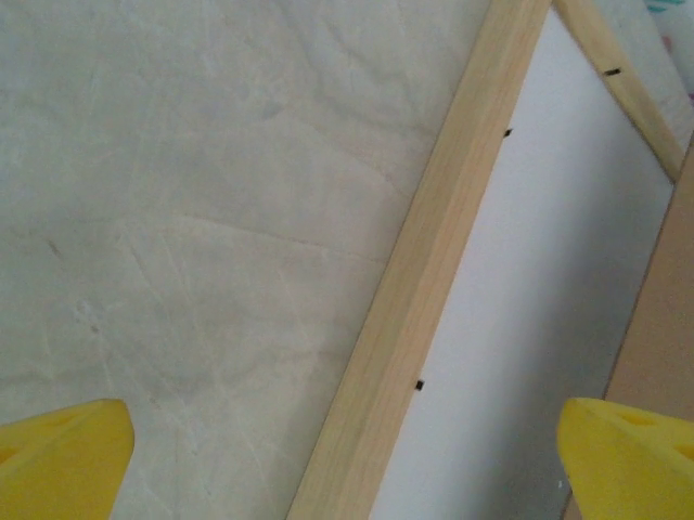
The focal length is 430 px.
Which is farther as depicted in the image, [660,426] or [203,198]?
[203,198]

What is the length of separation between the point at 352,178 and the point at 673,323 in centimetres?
15.8

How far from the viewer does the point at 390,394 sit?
0.179m

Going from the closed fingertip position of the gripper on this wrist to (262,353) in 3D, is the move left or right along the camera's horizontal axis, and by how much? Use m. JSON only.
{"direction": "left", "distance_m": 0.031}

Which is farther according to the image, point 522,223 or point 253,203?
point 522,223

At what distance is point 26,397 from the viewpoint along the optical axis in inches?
4.90

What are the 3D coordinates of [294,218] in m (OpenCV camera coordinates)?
(-0.019, -0.017, 0.171)

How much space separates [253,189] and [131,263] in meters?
0.050

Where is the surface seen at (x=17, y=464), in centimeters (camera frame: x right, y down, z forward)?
(-4.9, 3.1, 6.4)

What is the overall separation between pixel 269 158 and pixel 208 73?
0.119 ft

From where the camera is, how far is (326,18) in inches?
6.97

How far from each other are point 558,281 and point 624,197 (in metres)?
0.101

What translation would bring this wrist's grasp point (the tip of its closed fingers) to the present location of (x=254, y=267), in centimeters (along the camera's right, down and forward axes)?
(-3.4, -3.3, 7.0)

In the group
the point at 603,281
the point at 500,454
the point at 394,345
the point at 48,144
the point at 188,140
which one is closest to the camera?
the point at 48,144

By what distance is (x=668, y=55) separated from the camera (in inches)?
13.89

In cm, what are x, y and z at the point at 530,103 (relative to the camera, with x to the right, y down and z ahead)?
(11.3, -9.4, 25.1)

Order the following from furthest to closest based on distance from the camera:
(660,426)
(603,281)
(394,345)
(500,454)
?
(603,281) → (500,454) → (394,345) → (660,426)

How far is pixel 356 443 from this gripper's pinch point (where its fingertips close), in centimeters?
8.7

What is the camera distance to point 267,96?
164 millimetres

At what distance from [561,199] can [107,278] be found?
0.839 feet

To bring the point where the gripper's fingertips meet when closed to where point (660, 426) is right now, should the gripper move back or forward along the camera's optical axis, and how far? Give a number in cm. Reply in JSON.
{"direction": "back", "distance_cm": 1.8}

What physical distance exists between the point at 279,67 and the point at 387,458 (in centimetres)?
16.7

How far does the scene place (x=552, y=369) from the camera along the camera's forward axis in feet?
0.883

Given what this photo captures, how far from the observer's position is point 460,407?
0.226 m

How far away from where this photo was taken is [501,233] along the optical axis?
23.9 cm

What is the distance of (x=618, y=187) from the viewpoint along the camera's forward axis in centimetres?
30.6

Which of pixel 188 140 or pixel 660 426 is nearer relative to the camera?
pixel 660 426
